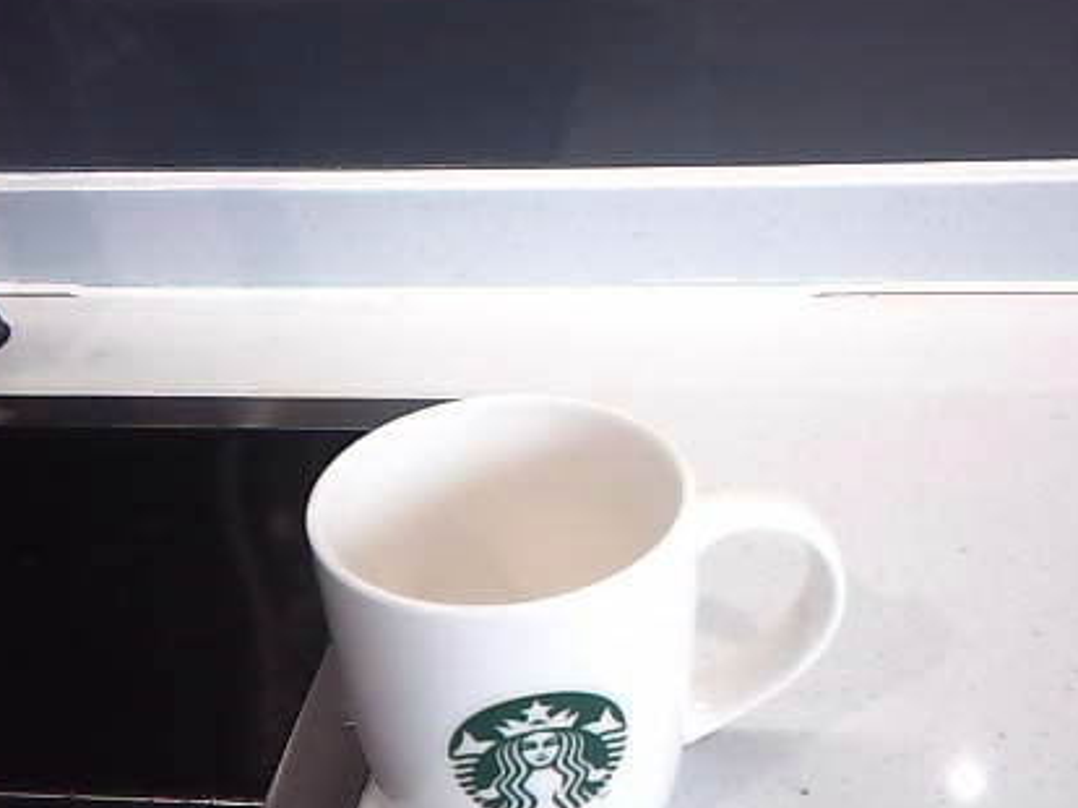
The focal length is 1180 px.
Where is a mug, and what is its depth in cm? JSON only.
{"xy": [506, 540], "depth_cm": 30.9}
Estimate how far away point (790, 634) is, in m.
0.30
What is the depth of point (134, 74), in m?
0.53
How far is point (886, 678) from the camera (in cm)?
33.5
